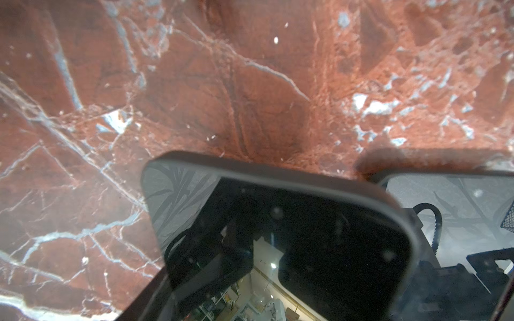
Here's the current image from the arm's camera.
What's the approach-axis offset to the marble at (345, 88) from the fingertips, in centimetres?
1.9 cm
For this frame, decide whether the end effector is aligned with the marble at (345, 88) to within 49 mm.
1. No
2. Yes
1
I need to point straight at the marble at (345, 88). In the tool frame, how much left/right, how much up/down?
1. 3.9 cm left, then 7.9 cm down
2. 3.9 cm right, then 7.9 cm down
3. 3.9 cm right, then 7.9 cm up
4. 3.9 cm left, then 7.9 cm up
3
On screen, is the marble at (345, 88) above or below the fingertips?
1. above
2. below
1
